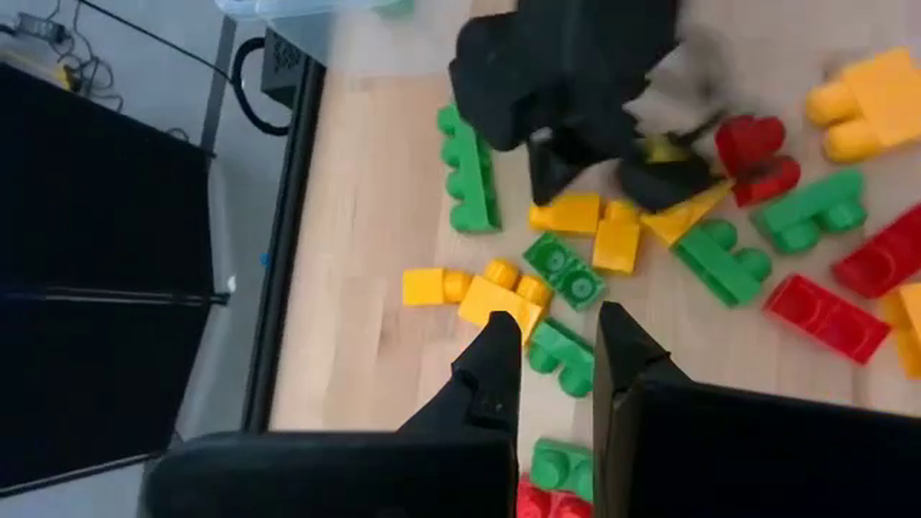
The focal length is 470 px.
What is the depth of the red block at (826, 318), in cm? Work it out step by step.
Physical size ≈ 3.0 cm
Edges: (816, 337), (838, 298)
Size in the image = √((838 − 816)² + (337 − 298)²) = 45 px
Depth = focal length × physical size / size in the image = 470 × 3.0 / 45 = 31.3 cm
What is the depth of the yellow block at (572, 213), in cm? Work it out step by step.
Physical size ≈ 5.6 cm
Edges: (530, 213), (599, 213)
Size in the image = 599 − 530 = 69 px
Depth = focal length × physical size / size in the image = 470 × 5.6 / 69 = 38.1 cm
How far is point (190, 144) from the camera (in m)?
1.600
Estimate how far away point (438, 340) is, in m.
0.429
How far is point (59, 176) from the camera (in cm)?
118.7
